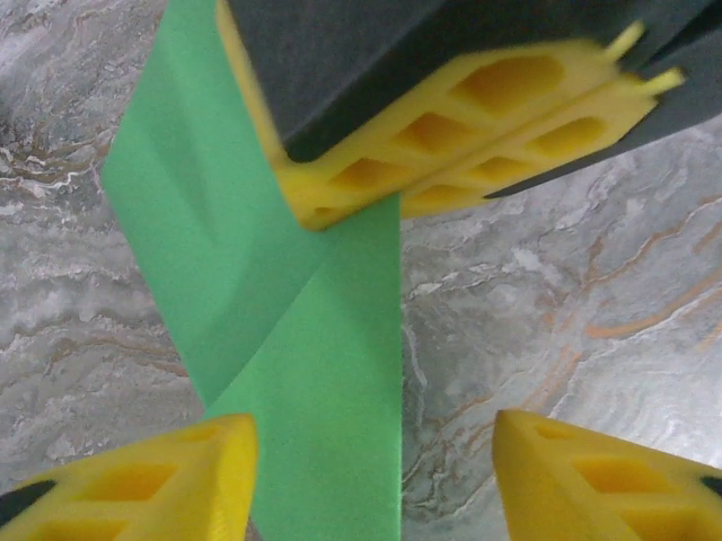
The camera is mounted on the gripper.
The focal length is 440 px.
The estimated depth of the spot at pixel (614, 123) from the camera is 5.9 centimeters.
The distance from the camera to the spot at pixel (600, 407) is 12.4 centimeters.
From the lens, the spot at pixel (676, 269) is about 12.8 centimeters away.
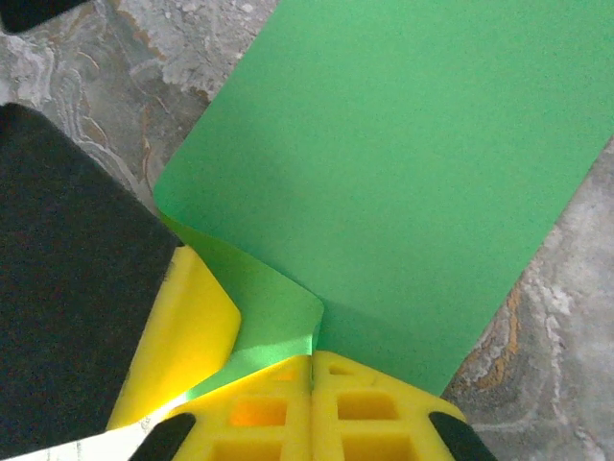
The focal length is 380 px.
The estimated depth of the spot at pixel (67, 153) from the camera is 6.1 centimeters.
The distance from the camera to the spot at pixel (220, 351) is 9.5 centimeters.
From the lens, the spot at pixel (387, 191) is about 10.0 centimeters away.
